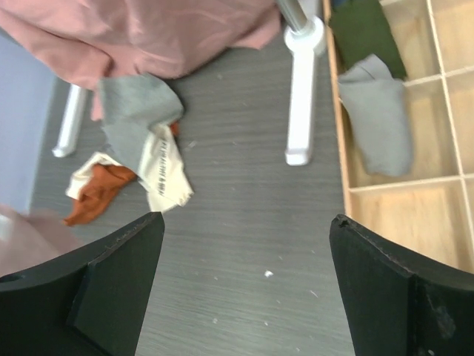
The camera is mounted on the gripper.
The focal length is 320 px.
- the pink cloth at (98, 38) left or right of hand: Left
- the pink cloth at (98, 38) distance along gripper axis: 37.4 cm
